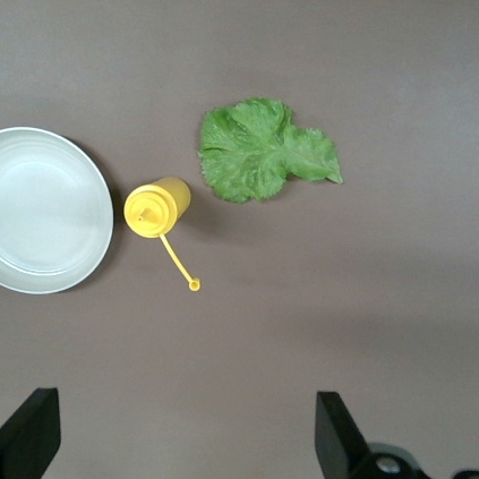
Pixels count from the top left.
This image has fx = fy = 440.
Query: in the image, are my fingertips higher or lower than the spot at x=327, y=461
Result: higher
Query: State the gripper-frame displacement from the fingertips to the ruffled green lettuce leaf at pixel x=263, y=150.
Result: right by 0.063 metres, up by 0.124 metres, forward by 0.350 metres
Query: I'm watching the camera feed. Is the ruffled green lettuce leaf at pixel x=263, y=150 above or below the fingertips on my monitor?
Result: above
